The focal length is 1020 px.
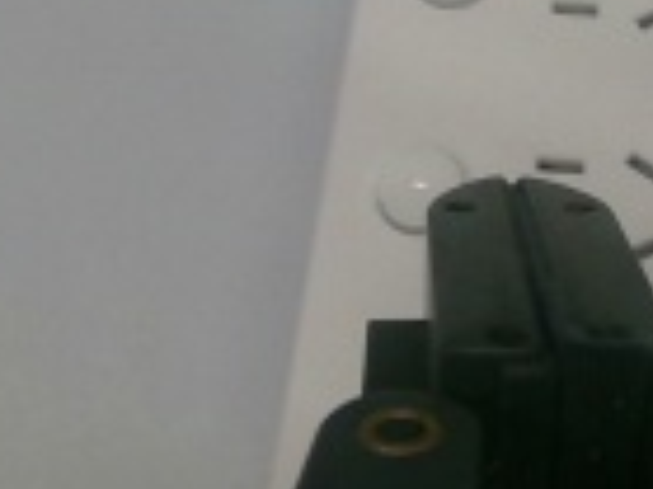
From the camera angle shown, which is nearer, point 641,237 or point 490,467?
point 490,467

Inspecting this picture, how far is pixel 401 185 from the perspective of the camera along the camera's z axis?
0.177 m

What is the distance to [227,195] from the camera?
0.213 meters

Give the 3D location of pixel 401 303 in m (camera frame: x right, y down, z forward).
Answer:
(0.013, 0.010, 0.172)

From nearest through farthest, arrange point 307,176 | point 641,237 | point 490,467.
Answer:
point 490,467 < point 641,237 < point 307,176

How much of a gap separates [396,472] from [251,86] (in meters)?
0.162

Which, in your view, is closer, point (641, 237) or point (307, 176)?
point (641, 237)

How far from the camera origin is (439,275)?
0.091 metres

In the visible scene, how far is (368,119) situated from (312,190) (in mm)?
29

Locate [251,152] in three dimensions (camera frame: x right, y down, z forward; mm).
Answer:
(-15, -19, 215)

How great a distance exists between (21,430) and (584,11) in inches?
5.27

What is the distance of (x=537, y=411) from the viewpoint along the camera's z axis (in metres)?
0.076

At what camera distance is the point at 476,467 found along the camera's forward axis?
67 millimetres

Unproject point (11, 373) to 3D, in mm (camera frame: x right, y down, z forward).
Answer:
(-62, 25, 209)

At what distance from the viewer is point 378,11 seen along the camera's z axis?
191 millimetres

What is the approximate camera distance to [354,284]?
17.5cm

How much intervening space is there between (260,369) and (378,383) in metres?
0.114

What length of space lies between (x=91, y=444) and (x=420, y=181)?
82 mm

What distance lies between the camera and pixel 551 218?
0.102 metres

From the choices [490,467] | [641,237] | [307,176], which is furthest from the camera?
[307,176]

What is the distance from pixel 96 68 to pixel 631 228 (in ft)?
0.407

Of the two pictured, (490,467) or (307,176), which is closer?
(490,467)

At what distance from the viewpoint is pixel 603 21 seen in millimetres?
180
